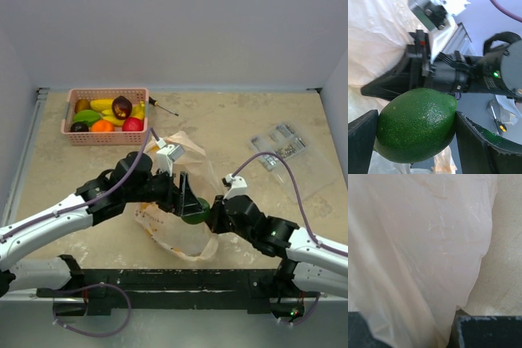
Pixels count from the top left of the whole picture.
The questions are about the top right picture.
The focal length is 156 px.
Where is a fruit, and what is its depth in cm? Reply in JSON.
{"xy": [415, 125], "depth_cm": 11.9}
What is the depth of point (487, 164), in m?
0.072
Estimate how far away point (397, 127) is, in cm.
12.0
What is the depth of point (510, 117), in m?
0.804
